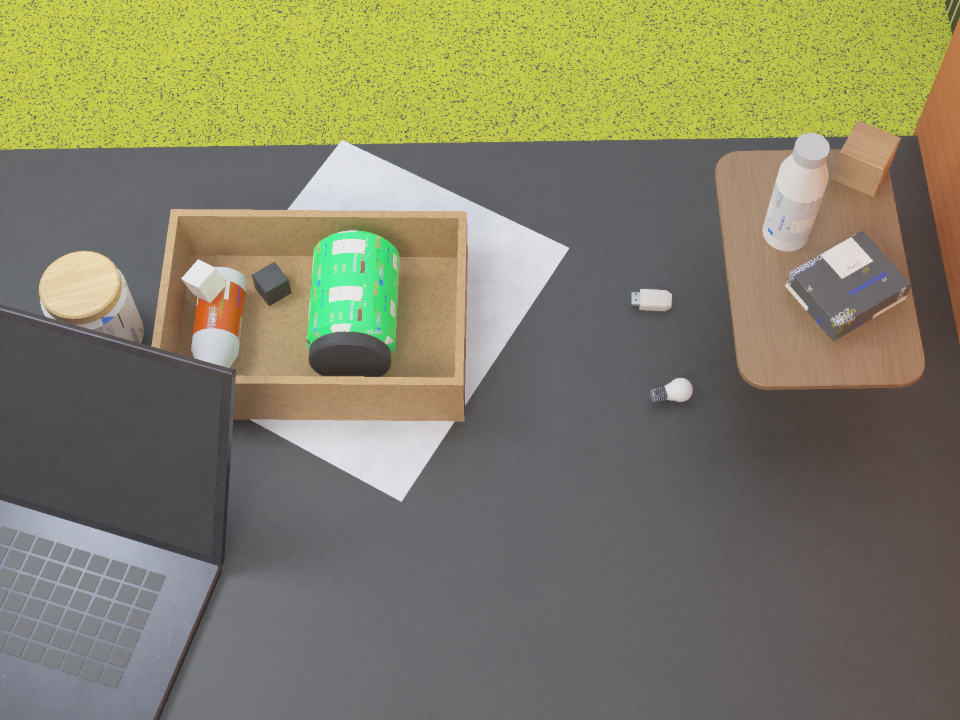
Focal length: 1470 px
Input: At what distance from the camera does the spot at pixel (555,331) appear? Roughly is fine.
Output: ~5 ft
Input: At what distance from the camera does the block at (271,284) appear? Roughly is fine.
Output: ~5 ft
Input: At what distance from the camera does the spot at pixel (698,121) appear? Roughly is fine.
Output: ~8 ft
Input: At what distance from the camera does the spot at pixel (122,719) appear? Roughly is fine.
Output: ~4 ft
